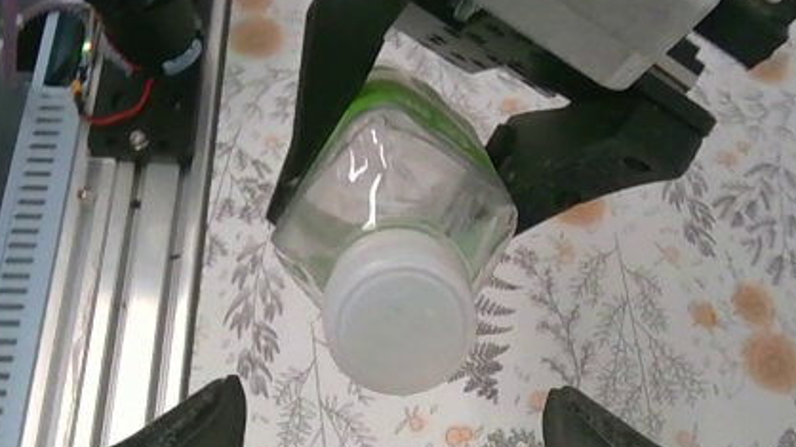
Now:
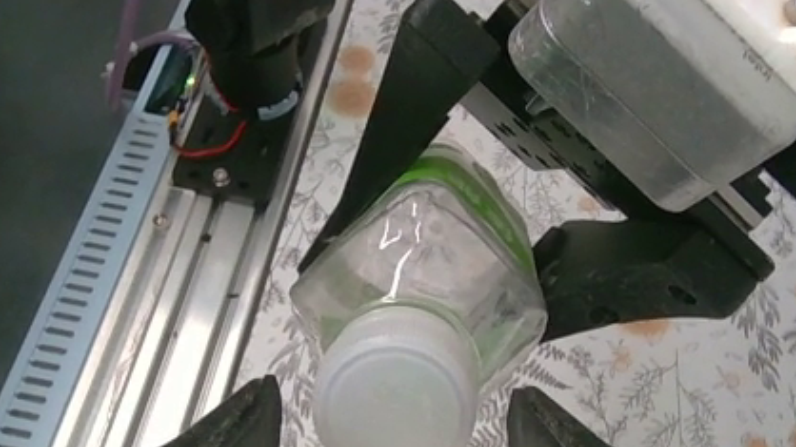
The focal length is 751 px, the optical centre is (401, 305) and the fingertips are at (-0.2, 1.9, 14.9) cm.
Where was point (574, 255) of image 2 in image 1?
[526, 148]
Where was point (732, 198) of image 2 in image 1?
[668, 65]
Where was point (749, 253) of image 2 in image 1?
[691, 113]
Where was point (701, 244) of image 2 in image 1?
[646, 113]
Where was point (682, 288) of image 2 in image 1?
[636, 157]
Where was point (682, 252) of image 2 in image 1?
[630, 124]
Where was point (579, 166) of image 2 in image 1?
[516, 62]
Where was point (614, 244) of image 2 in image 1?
[562, 130]
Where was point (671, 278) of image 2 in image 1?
[624, 151]
